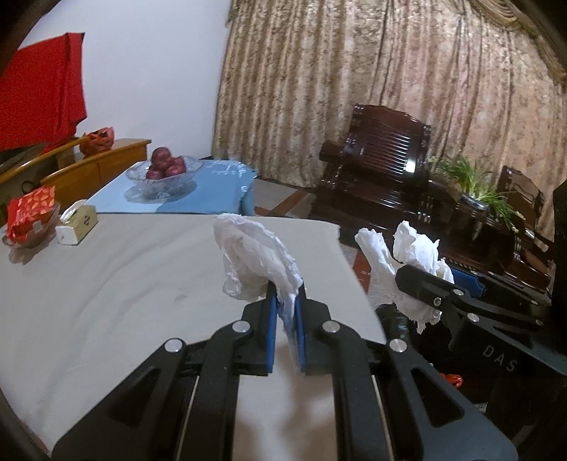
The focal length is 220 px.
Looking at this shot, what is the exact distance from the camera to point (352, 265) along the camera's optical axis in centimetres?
125.3

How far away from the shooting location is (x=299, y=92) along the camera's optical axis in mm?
1842

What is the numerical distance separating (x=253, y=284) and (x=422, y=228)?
1366mm

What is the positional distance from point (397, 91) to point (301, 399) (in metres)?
2.13

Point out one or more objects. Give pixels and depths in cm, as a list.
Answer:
- grey tabletop [106, 284]: 29.2 cm
- crumpled white tissue [253, 262]: 10.7 cm

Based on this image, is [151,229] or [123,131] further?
[123,131]

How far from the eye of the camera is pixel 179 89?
5.148 ft

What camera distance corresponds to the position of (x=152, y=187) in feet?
1.77

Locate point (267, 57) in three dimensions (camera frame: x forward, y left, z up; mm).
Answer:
(1728, 190, 1821)

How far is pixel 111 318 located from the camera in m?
0.24

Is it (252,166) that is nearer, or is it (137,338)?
(137,338)

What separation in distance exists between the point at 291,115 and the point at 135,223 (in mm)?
1954

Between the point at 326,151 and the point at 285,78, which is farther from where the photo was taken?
the point at 285,78

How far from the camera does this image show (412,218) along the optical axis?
117.6 cm

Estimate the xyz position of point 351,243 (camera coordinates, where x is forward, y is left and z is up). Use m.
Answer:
(1.451, -0.448, -0.076)

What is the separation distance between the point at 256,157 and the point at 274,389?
2336mm

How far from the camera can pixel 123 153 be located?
1.01 meters

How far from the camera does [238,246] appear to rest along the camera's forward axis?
0.349 feet
